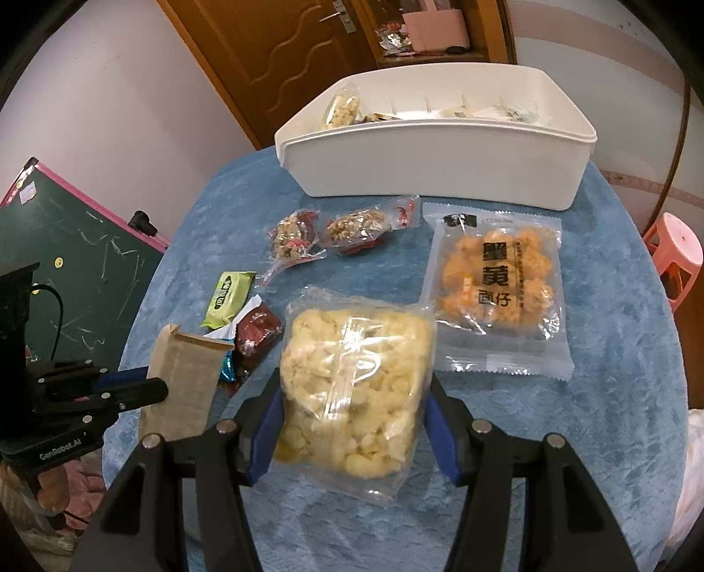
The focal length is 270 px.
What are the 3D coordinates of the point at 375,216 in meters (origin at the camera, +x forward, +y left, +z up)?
(0.212, -0.018, 0.070)

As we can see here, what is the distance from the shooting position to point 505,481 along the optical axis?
0.05 m

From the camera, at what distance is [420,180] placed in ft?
0.72

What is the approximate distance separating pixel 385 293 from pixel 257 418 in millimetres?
141

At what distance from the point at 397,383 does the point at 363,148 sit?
200 millimetres

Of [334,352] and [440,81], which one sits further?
[440,81]

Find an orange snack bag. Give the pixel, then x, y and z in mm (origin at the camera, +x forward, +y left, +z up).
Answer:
(497, 286), at (135, -81, 9)

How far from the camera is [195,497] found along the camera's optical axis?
159 mm

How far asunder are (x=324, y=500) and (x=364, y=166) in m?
0.27

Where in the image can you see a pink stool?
[673,246]

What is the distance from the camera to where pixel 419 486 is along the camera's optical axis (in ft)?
0.42

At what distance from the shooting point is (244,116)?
1.18 metres

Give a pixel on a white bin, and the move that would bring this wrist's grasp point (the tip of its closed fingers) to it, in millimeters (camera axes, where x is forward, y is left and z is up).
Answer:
(440, 175), offset (76, -74, 146)

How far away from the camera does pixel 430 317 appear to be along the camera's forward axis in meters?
0.10

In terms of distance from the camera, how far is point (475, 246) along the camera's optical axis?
15.7 centimetres

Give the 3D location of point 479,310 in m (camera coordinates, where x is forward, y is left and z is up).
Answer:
(0.133, -0.068, -0.004)

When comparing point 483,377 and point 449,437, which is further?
point 483,377

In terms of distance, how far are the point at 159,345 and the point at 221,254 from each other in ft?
0.59

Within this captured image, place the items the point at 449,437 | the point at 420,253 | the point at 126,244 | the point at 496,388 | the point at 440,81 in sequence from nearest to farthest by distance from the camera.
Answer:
1. the point at 449,437
2. the point at 496,388
3. the point at 420,253
4. the point at 440,81
5. the point at 126,244

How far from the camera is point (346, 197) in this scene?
0.28m
